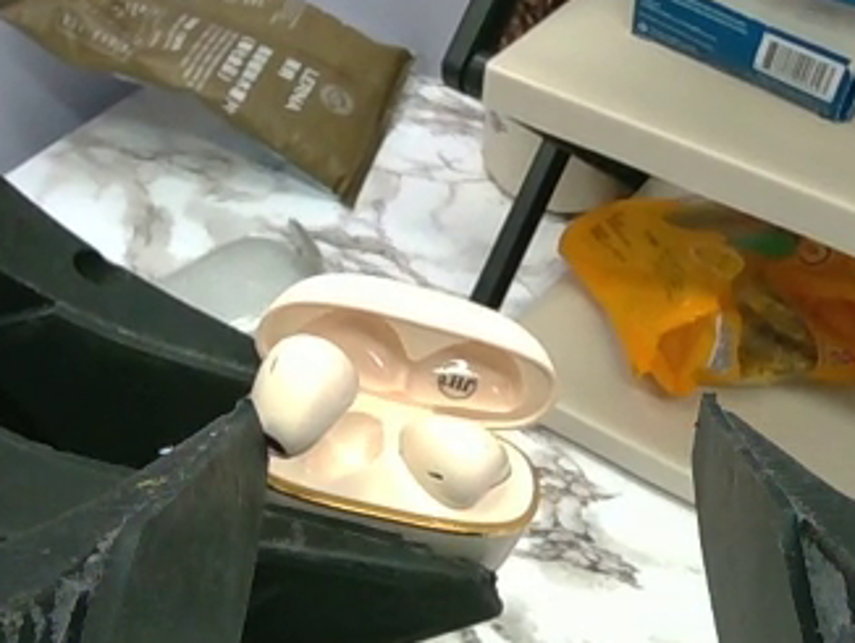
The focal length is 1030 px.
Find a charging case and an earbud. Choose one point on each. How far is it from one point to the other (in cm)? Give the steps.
Charging case: pixel (426, 350), depth ≈ 17.8 cm
Earbud: pixel (449, 455), depth ≈ 17.0 cm
Offset across the image ≈ 1.8 cm
Depth offset = 17.8 - 17.0 = 0.8 cm
Distance = √(offset across the image² + depth offset²) = √(1.8² + 0.8²) = 2.0 cm
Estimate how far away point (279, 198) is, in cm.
75.1
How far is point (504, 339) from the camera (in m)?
0.177
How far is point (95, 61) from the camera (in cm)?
70.3
